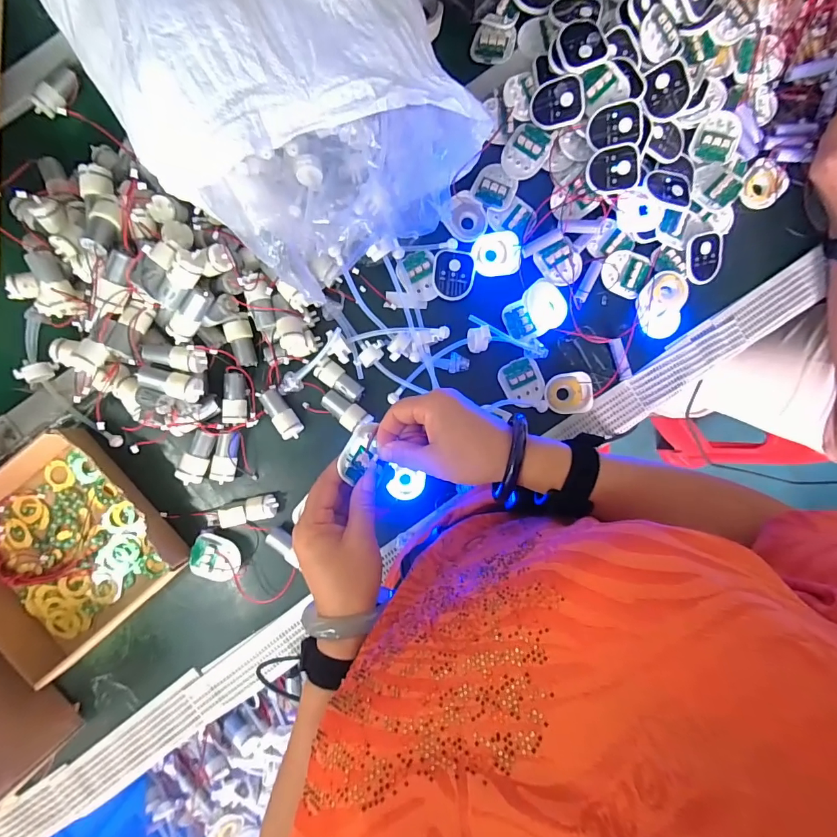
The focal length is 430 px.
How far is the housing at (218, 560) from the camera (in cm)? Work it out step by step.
Edges: (189, 558), (241, 558)
Physical size ≈ 6.3 cm
Size in the image = 241 - 189 = 52 px
Distance = focal length * physical size / size in the image = 430 * 6.3 / 52 = 52.1 cm
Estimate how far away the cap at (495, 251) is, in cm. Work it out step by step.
Edges: (470, 253), (521, 253)
Physical size ≈ 6.1 cm
Size in the image = 521 - 470 = 51 px
Distance = focal length * physical size / size in the image = 430 * 6.1 / 51 = 51.4 cm
